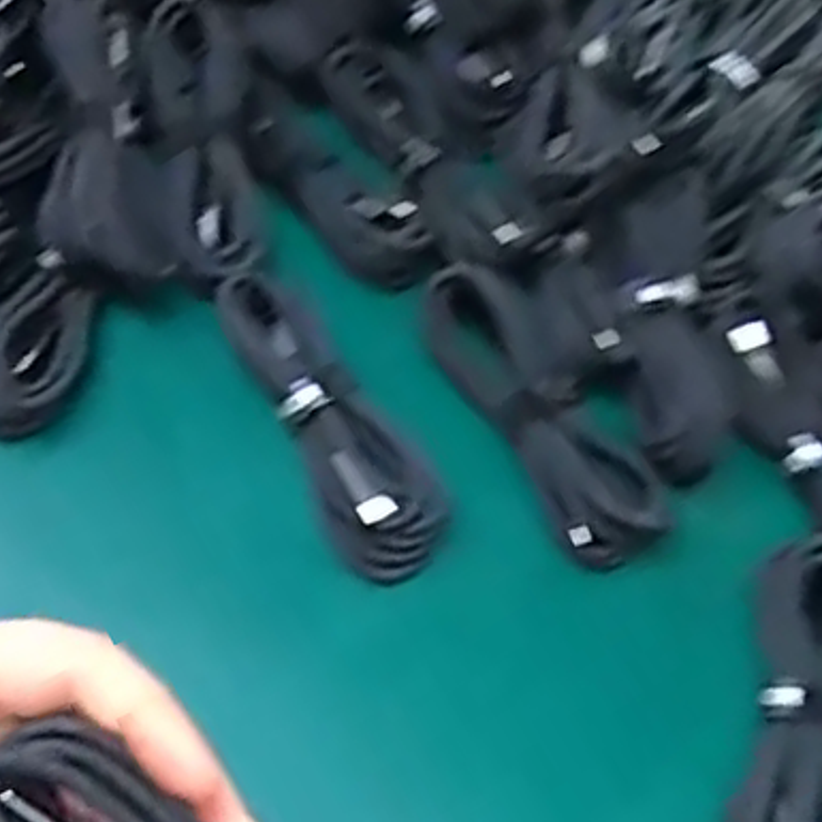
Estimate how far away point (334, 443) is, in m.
0.384
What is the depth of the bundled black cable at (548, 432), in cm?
39.2
